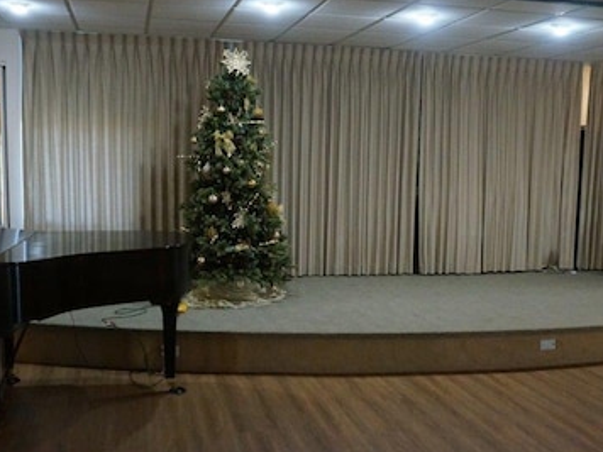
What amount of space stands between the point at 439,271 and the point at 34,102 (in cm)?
481

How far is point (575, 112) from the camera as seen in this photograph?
819 centimetres

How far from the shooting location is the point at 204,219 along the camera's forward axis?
5.87m

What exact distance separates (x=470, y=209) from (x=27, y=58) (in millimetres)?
5113

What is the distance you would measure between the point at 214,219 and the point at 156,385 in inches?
65.3

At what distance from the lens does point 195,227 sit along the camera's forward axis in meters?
5.91

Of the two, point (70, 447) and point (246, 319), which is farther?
point (246, 319)

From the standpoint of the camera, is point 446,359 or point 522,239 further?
point 522,239

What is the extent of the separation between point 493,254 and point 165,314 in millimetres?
4856

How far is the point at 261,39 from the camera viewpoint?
7.00 metres

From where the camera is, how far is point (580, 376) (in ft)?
16.7

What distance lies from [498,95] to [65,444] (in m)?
6.28

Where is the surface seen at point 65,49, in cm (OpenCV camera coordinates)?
(-236, -176, 671)

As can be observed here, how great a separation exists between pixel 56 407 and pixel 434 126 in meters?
5.26

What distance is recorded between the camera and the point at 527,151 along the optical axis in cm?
811

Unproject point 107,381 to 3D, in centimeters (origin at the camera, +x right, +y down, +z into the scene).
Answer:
(-140, 113, 479)

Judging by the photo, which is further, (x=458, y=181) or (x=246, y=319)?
(x=458, y=181)

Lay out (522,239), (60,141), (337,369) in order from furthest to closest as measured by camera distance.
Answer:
1. (522,239)
2. (60,141)
3. (337,369)

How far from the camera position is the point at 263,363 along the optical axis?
16.4ft

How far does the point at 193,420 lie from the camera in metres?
4.05

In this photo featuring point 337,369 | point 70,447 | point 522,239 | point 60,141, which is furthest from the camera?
point 522,239

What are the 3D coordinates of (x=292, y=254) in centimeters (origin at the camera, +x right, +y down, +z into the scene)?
(-10, 32, 744)

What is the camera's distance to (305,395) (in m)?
4.54
